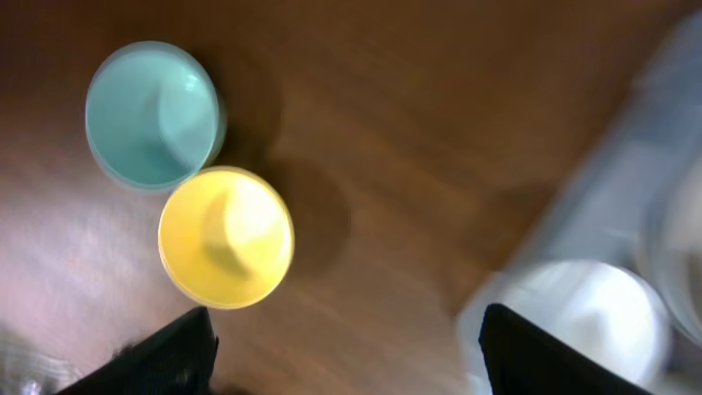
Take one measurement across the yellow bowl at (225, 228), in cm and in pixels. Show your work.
Real size ≈ 12.4 cm
Edges: (226, 167), (226, 307)
Size in the image = 307 − 167 = 140 px
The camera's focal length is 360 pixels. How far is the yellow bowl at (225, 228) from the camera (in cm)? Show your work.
Depth = focal length × real size ÷ size in the image = 360 × 12.4 ÷ 140 = 31.9 cm
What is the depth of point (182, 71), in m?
0.321
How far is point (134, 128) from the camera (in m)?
0.344
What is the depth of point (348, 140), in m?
0.334
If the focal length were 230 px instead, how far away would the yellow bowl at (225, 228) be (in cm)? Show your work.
Depth = focal length × real size ÷ size in the image = 230 × 12.4 ÷ 140 = 20.4 cm
